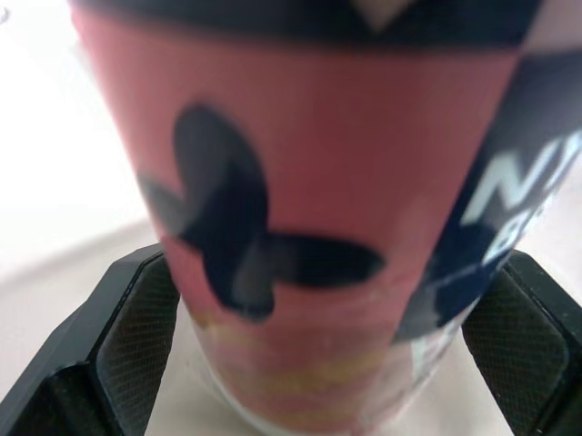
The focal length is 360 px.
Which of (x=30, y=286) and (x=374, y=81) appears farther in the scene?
(x=30, y=286)

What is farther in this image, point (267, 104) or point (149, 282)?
point (149, 282)

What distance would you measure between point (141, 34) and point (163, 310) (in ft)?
0.174

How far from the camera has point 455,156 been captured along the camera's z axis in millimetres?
44

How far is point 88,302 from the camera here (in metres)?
0.063

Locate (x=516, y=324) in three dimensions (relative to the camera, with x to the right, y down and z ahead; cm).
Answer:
(4.2, 2.0, 6.7)

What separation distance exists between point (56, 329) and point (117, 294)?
11 mm

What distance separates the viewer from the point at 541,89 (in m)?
0.045

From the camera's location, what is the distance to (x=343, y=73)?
34 millimetres

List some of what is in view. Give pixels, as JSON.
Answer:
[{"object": "tube", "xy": [318, 227]}]

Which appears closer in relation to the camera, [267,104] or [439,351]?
[267,104]

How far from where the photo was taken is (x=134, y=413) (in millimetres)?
65

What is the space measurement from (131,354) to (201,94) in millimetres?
49

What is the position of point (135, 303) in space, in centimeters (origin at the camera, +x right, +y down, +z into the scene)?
(-2.9, 1.6, 6.6)

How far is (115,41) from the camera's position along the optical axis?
55 mm

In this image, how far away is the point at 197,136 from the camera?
44 millimetres

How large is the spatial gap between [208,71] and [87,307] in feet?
0.157

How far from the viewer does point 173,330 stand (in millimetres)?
81
